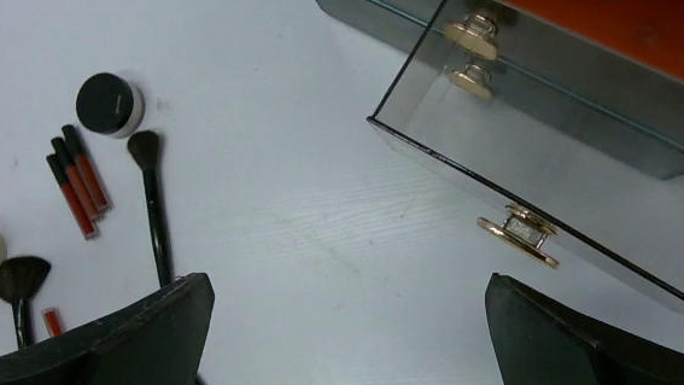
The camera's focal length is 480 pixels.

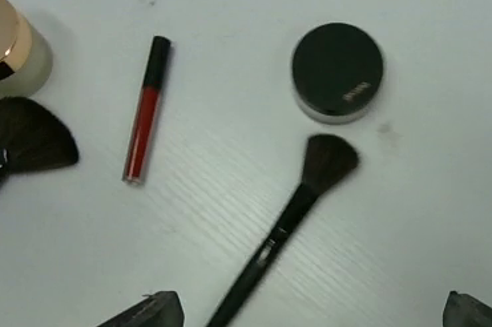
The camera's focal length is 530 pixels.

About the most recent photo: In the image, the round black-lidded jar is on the right.
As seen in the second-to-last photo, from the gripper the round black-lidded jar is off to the left.
